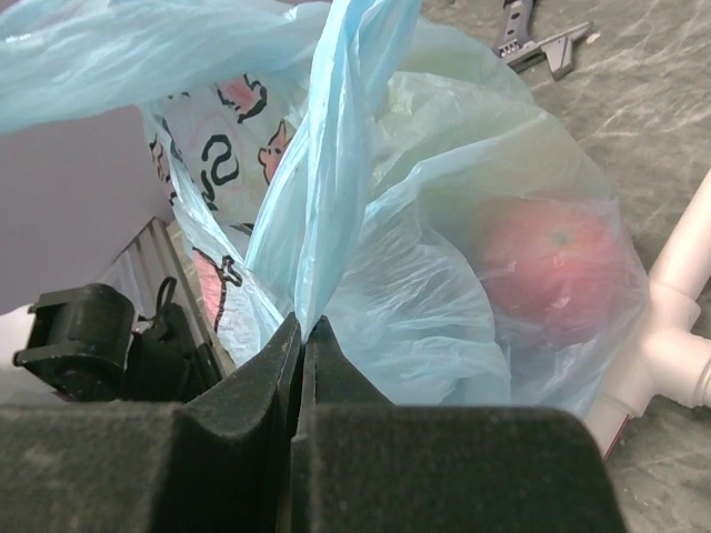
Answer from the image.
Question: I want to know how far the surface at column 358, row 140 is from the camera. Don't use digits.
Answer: Eleven centimetres

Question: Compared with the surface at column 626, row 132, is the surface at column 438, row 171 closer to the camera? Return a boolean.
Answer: True

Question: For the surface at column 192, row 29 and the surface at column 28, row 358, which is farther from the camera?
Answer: The surface at column 28, row 358

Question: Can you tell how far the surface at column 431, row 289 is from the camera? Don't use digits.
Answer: Twenty centimetres

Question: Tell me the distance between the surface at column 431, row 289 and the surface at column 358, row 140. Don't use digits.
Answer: Ten centimetres

